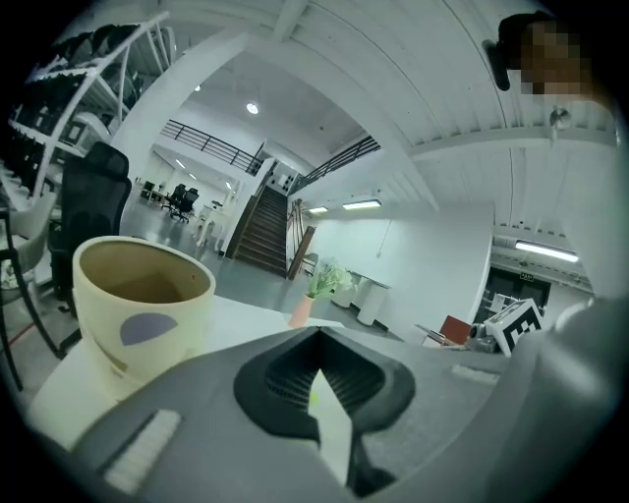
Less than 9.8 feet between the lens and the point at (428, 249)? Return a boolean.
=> true
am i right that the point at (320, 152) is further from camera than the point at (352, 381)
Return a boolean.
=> true
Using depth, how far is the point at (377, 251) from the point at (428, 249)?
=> The point at (428, 249) lies at a distance from the point at (377, 251) of about 3.5 feet.
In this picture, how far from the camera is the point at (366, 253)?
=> The z-distance from the camera to the point at (366, 253) is 10.7 feet.
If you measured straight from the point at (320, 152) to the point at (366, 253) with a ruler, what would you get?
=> The point at (320, 152) and the point at (366, 253) sit about 16.2 feet from each other.
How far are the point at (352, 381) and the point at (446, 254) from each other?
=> The real-world distance between the point at (352, 381) and the point at (446, 254) is approximately 9.2 feet.
